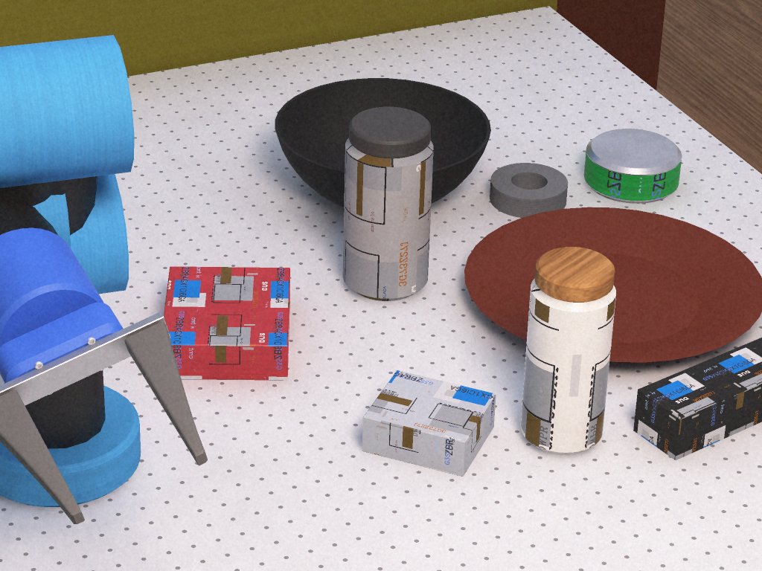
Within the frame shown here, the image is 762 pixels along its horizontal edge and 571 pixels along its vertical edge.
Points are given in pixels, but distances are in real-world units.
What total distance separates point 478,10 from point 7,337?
1.04 m

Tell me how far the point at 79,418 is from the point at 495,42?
2.733 feet

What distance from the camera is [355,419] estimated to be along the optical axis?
157.7cm

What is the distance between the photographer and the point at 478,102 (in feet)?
6.69

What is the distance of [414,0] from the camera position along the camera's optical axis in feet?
7.12

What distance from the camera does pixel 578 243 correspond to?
70.65 inches

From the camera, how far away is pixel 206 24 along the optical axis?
2081 mm

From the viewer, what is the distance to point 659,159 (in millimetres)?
1871

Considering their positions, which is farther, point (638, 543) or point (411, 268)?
point (411, 268)

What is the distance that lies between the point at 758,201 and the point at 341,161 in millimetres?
374

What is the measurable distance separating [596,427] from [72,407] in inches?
14.84

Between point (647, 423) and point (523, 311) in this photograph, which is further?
point (523, 311)

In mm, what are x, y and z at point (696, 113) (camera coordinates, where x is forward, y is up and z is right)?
(3823, 310, 568)

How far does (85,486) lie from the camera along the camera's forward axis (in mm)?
1470

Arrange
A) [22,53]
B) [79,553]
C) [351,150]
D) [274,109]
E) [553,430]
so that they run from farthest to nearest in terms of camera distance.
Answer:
[274,109], [351,150], [553,430], [79,553], [22,53]

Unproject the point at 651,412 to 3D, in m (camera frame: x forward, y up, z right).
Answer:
(1.548, -0.093, 0.197)

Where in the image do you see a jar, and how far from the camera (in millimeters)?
(387, 203), 1668 millimeters

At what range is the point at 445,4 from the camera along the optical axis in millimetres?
2187

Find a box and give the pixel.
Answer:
[428, 423]
